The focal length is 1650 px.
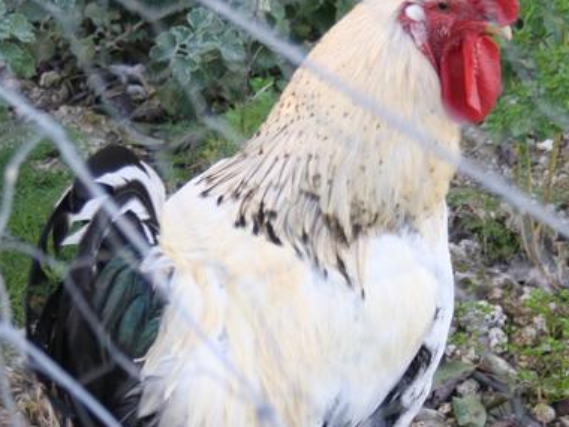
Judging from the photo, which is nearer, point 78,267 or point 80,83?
point 78,267

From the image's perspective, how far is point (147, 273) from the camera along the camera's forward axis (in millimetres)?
2321

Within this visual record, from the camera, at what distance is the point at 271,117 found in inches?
104

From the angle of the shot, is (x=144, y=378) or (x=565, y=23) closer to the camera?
(x=144, y=378)

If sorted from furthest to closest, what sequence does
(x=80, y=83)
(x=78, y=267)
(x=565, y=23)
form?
(x=80, y=83) > (x=565, y=23) > (x=78, y=267)

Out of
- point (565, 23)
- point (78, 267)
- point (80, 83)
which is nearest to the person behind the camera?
point (78, 267)

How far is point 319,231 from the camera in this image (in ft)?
8.29

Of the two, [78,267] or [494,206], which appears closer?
[78,267]

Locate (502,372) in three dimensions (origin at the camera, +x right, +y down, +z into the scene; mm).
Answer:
(409, 298, 3108)

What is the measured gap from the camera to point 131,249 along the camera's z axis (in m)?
2.32

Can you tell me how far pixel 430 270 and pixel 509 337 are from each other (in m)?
0.65

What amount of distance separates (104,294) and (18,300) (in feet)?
2.60

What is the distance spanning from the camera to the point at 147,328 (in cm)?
232

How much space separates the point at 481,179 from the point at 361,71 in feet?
3.46

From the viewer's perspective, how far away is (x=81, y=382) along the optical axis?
2.34 meters

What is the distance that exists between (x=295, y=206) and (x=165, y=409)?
38 cm

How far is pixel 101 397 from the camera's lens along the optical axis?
7.74 ft

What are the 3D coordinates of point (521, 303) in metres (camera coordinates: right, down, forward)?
(0.46, 0.18, 3.23)

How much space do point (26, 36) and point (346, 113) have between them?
0.89 metres

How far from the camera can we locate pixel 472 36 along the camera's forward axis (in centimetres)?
254

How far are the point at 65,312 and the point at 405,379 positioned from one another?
1.78 ft

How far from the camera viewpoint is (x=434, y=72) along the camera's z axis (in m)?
2.57

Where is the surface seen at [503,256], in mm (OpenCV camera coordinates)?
(451, 89, 3391)
